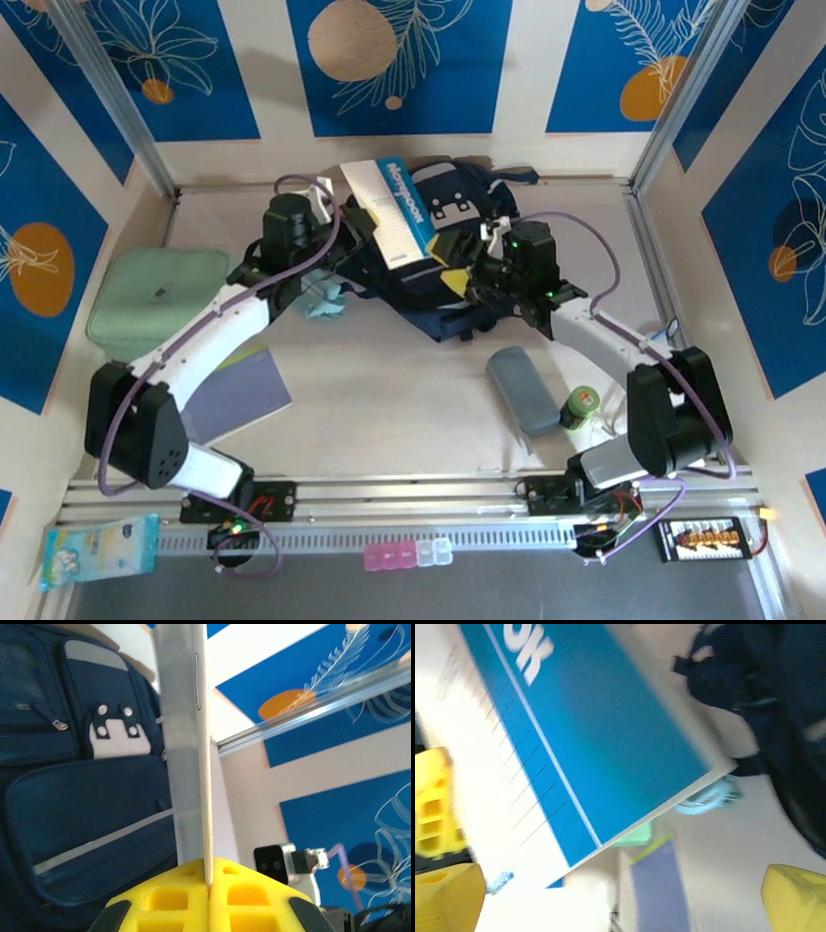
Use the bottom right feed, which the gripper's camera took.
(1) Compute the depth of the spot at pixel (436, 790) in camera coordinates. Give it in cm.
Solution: 15.7 centimeters
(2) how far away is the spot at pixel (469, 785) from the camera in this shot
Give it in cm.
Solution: 15.3 centimeters
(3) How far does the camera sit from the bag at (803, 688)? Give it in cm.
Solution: 20.1 centimeters
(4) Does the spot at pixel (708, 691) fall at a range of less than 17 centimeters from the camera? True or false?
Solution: False
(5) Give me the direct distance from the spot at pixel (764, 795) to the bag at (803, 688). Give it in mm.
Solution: 136 millimeters
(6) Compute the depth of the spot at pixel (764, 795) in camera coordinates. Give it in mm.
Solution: 309 millimeters
